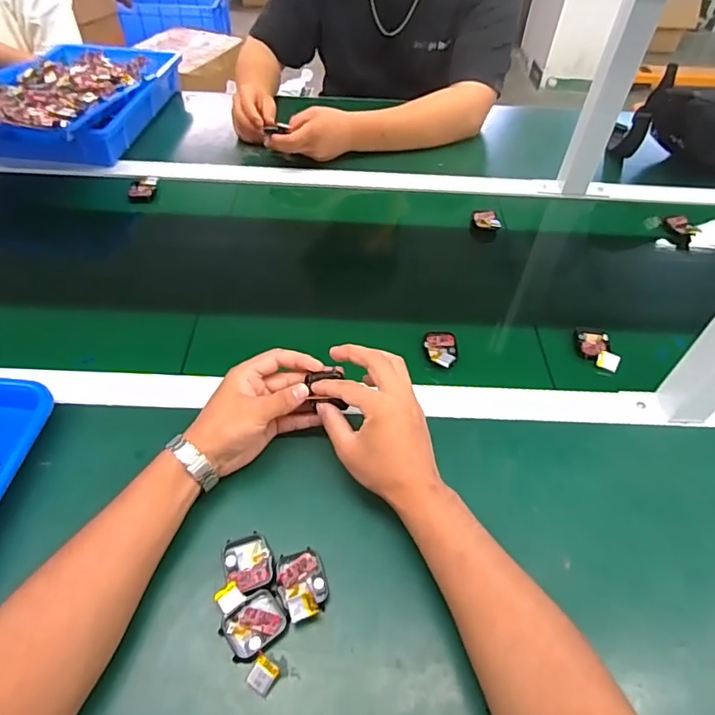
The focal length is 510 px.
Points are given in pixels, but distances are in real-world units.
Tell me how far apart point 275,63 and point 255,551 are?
2.913ft

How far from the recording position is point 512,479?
19.11 inches

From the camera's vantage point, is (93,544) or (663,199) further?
(663,199)

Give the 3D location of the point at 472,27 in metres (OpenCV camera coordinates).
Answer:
(0.186, -0.537, 0.832)

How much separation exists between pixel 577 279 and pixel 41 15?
3.942ft

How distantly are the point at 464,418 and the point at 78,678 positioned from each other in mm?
378

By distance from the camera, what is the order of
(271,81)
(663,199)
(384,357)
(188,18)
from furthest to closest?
1. (188,18)
2. (271,81)
3. (663,199)
4. (384,357)

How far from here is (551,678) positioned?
321mm

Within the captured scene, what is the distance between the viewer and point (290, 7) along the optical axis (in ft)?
3.229

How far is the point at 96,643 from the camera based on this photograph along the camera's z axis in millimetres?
345

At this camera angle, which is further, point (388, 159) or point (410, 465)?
point (388, 159)

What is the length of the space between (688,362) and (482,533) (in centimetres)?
28.9

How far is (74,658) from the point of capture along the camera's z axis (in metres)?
0.331

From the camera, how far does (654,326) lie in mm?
1036

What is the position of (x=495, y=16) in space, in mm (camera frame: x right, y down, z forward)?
(219, -542, 811)

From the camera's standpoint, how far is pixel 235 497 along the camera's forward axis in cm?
45.0

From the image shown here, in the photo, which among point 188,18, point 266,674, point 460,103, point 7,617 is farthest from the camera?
point 188,18

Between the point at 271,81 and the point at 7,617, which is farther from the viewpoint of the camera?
the point at 271,81

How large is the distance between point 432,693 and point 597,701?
11.5cm

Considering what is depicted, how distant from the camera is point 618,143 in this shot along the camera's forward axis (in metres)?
0.851

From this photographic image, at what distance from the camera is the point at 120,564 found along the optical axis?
0.365 metres

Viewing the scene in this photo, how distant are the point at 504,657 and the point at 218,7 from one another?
2.851 metres

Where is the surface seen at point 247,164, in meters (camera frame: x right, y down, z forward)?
(-0.185, -0.326, 0.862)
